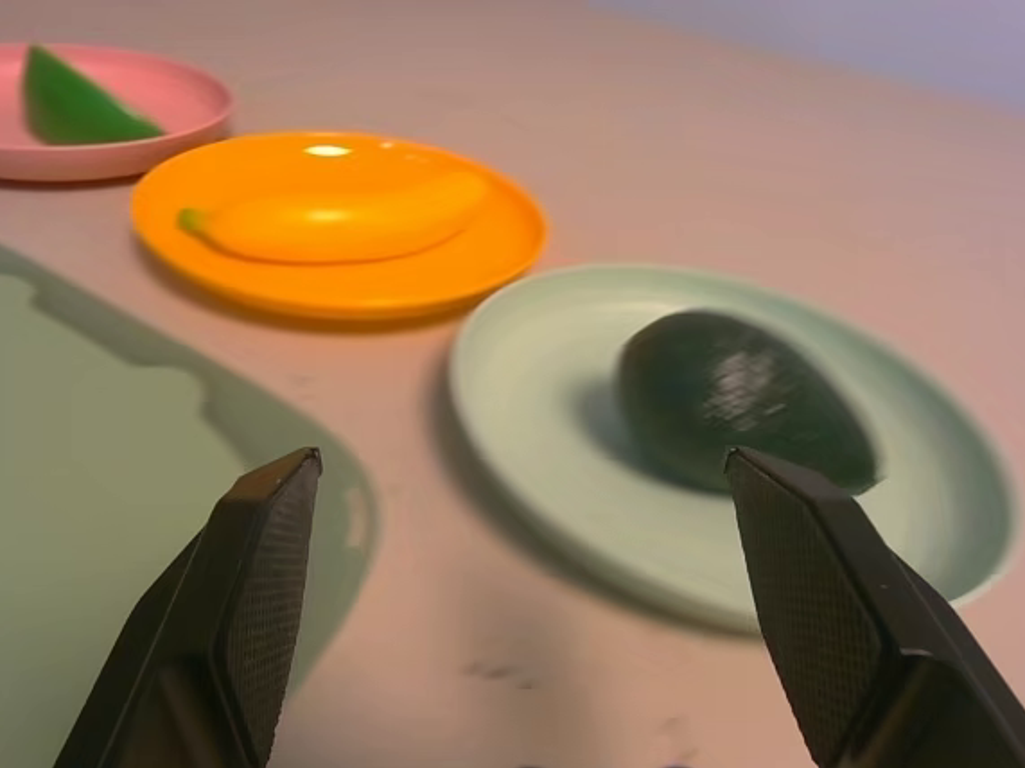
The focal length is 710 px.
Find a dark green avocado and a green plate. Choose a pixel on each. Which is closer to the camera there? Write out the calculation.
Dark green avocado: pixel (708, 384), depth ≈ 22.1 cm
Green plate: pixel (535, 350), depth ≈ 28.1 cm
Compare the depths: 22.1 < 28.1
Closer: dark green avocado
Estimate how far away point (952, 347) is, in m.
0.34
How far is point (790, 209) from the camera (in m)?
0.45
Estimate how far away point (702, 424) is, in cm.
22.1
